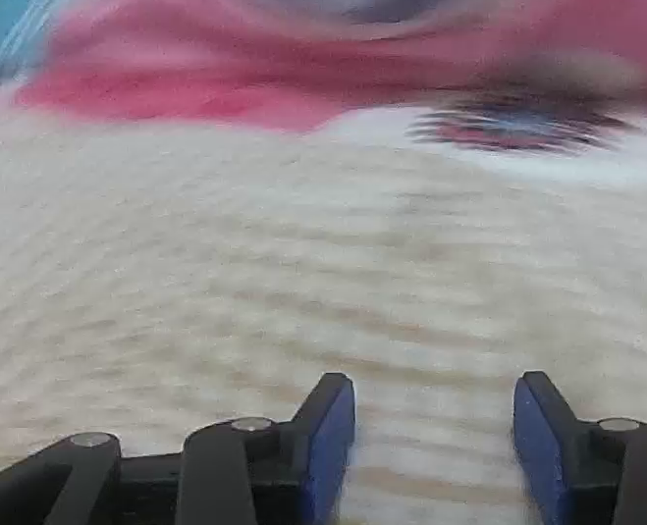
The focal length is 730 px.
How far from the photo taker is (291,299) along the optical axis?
201 mm

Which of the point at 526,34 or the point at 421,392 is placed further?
the point at 526,34

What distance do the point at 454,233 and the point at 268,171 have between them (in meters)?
0.08

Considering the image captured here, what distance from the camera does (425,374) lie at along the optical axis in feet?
0.56

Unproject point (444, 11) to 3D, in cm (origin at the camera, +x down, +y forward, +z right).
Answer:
(-17.3, 47.9, 8.0)

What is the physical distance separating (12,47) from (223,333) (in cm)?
68.1

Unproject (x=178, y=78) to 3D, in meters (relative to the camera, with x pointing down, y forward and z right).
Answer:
(-0.162, 0.635, -0.133)

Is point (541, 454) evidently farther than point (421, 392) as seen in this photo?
No

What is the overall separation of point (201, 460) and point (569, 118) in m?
0.45

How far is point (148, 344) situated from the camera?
0.19 meters

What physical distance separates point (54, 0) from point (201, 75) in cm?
25.1

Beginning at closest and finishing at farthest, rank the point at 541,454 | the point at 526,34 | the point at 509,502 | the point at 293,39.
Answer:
the point at 541,454
the point at 509,502
the point at 526,34
the point at 293,39

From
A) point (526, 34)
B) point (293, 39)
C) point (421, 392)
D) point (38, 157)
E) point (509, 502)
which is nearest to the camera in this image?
point (509, 502)

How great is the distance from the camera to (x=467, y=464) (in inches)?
5.71

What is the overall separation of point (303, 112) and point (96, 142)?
0.24 m

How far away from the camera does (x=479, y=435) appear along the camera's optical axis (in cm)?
15.2

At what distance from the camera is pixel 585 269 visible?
0.20 m

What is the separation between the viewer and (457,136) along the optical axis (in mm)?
462

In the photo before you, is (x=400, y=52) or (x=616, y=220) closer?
(x=616, y=220)

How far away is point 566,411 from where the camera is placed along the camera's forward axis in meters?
0.10

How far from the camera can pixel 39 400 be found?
17.5 centimetres

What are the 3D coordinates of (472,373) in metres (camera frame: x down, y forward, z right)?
(0.026, 0.170, 0.035)

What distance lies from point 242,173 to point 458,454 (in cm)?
15.3
